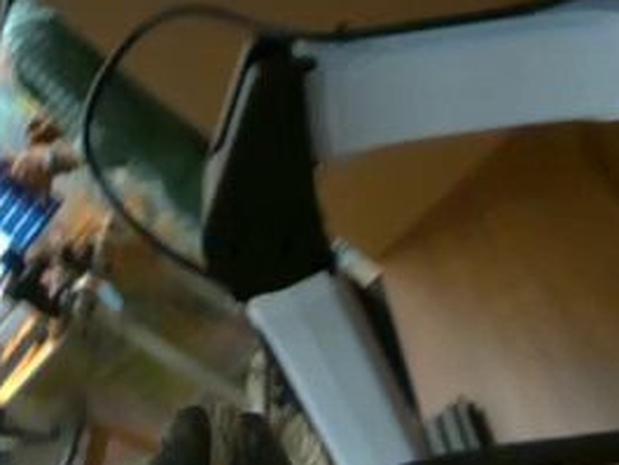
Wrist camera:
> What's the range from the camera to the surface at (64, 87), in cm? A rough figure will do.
142 cm
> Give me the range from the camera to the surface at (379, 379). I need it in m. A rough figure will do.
0.46 m
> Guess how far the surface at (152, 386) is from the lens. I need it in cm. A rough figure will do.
222 cm
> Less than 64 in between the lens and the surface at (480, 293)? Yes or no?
yes
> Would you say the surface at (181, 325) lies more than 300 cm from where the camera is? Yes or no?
no
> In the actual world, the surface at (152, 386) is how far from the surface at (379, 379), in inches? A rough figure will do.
73 in
